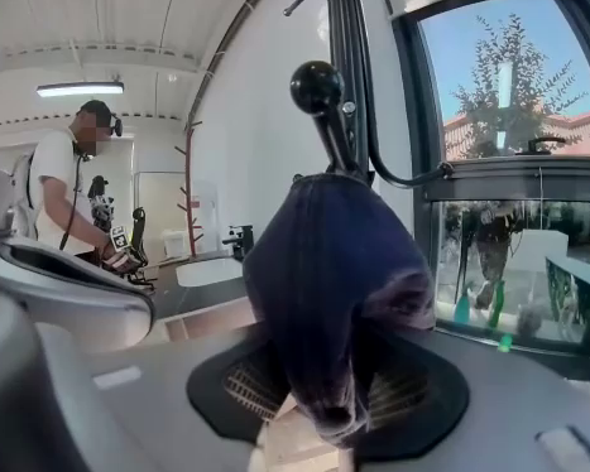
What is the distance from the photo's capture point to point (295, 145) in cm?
64.2

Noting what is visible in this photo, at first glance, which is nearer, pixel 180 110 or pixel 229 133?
pixel 229 133

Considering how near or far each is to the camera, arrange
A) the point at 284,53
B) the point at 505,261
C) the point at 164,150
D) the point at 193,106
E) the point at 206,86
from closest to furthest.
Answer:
the point at 505,261, the point at 284,53, the point at 206,86, the point at 193,106, the point at 164,150

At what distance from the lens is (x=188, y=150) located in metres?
1.201

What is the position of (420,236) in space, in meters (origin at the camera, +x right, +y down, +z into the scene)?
(0.424, 0.005, 0.565)

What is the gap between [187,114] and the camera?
2.805 meters

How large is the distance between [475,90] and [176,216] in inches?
150.94

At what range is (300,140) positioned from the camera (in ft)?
2.029

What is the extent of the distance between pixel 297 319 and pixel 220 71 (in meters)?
2.426

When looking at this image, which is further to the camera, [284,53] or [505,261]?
[284,53]

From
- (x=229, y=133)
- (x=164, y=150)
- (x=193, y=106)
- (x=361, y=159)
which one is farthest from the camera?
(x=164, y=150)

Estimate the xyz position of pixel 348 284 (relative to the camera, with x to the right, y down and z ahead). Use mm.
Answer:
(21, 20, 73)

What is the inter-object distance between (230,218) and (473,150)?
1328mm

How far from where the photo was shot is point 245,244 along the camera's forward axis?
957mm

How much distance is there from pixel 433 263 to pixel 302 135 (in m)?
0.715

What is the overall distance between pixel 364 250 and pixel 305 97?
0.070 m

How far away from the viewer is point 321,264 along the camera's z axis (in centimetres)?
7.7

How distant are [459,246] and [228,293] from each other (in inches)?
34.61

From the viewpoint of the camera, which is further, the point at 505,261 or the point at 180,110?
the point at 180,110

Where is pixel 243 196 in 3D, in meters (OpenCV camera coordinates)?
(-0.293, -0.220, 1.061)

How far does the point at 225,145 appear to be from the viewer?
51.39 inches

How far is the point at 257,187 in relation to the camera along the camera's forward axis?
0.907 m

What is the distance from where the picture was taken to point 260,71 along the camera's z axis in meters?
0.856
